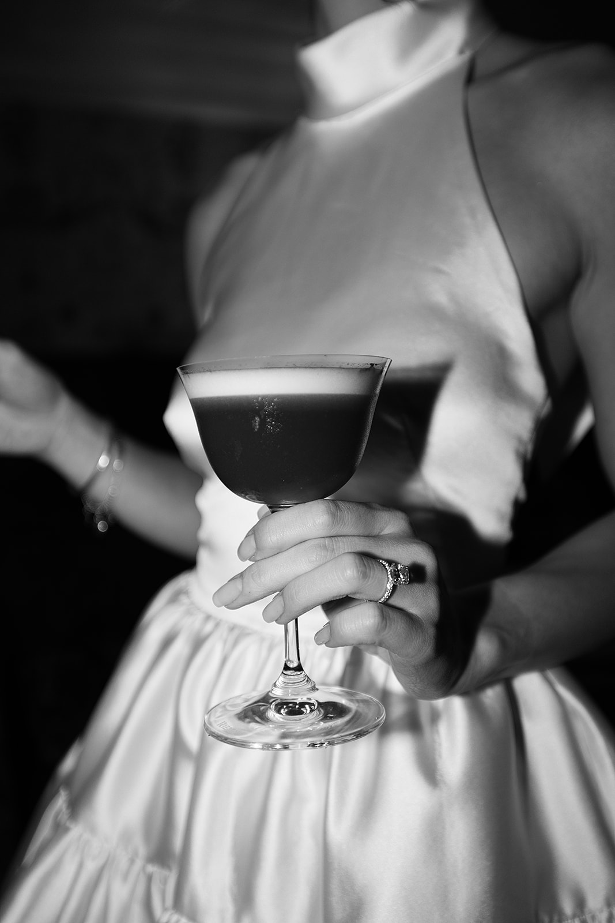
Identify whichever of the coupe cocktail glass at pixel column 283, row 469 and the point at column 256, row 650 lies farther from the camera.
the point at column 256, row 650
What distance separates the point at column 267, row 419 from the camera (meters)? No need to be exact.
approximately 0.50 m
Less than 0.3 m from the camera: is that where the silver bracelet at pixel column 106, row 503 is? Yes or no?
no
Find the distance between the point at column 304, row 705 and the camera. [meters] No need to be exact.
approximately 0.51 m
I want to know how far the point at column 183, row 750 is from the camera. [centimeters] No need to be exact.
approximately 59 cm
